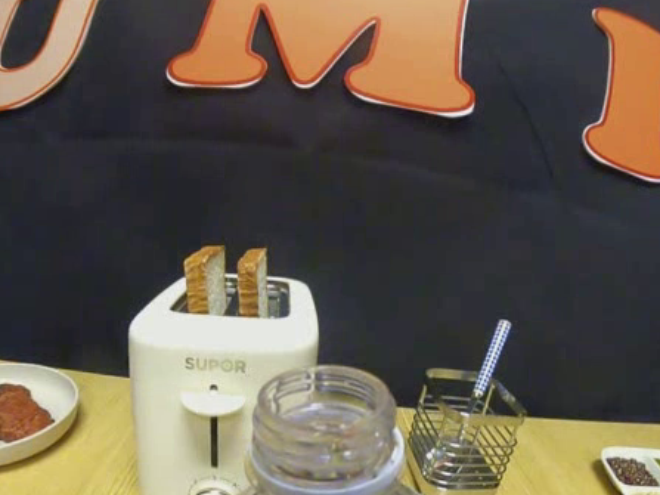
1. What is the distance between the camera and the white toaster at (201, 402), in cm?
23.9 cm
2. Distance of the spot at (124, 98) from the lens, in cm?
51.5 cm
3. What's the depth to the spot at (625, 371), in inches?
20.5 in
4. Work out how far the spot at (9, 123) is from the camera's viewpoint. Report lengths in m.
0.531 m
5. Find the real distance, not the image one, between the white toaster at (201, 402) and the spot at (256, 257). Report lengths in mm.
145 mm
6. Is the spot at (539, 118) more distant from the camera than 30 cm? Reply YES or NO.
YES
